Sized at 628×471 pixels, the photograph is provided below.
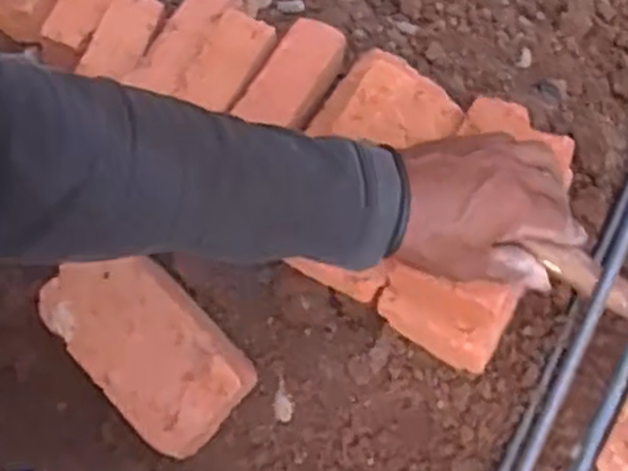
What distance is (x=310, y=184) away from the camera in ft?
1.44

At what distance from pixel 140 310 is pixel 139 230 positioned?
0.758 ft

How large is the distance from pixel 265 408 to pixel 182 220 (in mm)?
273

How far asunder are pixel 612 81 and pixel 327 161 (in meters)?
0.39

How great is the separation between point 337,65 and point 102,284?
236 mm

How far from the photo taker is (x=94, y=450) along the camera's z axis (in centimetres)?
67.0

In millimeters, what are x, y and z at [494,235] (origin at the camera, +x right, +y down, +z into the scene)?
(98, -1, 473)

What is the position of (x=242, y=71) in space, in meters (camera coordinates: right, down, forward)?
(-0.053, -0.121, 0.622)

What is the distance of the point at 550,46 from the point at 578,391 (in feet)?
1.01

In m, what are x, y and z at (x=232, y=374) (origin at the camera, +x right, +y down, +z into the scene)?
(-0.056, 0.093, 0.613)

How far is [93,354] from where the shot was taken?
0.63m

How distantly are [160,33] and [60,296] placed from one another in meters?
0.21

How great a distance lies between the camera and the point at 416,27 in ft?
2.43

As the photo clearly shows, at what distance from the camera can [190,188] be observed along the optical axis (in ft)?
1.34

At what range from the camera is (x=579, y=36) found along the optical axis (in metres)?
0.77

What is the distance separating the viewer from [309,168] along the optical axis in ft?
1.45

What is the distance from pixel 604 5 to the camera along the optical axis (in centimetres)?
80.0

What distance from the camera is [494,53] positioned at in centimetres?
73.1
